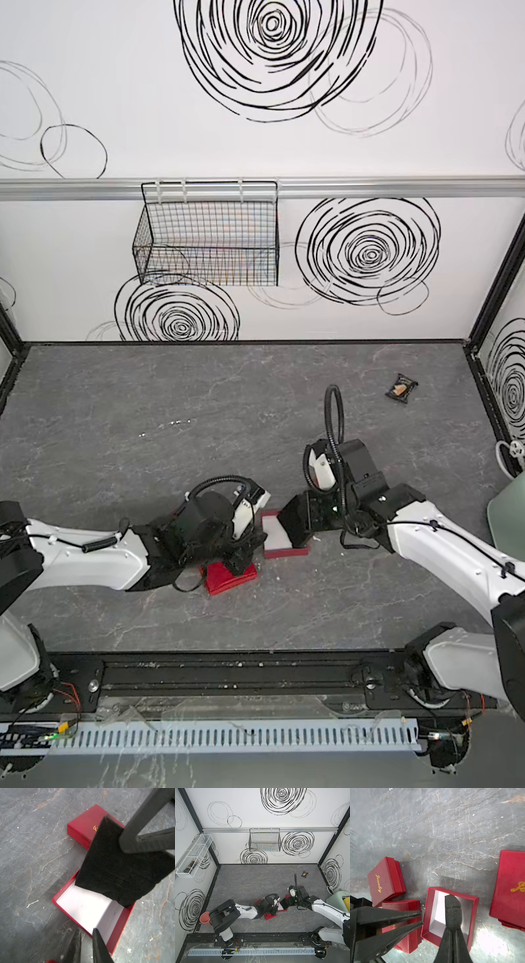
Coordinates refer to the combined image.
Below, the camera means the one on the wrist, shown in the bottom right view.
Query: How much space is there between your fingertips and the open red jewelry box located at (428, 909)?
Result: 8.8 centimeters
